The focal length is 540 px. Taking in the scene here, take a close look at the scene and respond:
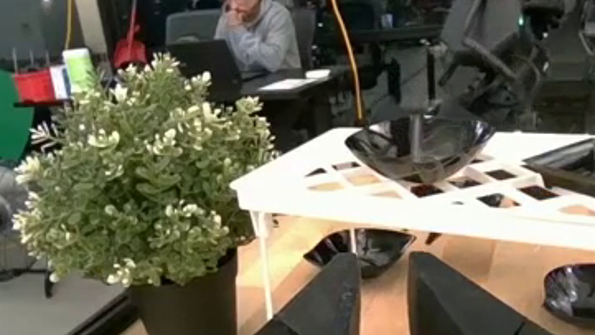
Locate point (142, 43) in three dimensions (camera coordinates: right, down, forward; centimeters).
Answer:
(-115.3, -92.3, 411.4)

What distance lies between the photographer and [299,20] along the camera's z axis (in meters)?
2.961

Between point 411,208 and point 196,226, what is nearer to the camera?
point 411,208

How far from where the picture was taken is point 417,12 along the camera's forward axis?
11.360 ft

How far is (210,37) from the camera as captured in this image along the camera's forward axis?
2873 mm

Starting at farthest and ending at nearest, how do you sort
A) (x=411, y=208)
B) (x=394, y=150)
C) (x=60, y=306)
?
(x=60, y=306)
(x=394, y=150)
(x=411, y=208)

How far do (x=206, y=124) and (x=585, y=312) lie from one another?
291mm

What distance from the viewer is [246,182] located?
1.017ft

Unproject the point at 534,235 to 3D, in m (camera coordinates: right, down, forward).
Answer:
(0.106, 0.030, 0.229)

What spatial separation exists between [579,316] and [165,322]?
0.959ft

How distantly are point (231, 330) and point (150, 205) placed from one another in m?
0.140

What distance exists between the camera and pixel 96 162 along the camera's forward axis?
313 millimetres

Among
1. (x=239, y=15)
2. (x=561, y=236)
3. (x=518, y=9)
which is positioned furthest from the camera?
(x=239, y=15)

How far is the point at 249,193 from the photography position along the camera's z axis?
303 millimetres

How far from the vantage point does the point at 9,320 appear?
2.322 metres

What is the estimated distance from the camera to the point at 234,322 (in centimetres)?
41.5

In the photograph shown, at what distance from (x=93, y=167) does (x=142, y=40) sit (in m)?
4.082

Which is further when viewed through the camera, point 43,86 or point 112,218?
point 43,86

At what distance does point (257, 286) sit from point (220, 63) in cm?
205.5

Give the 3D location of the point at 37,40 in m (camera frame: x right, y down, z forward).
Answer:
(-2.049, -0.999, 4.384)

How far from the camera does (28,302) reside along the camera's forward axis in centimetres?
246.7

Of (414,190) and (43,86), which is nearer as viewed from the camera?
(414,190)

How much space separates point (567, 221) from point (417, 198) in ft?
0.230
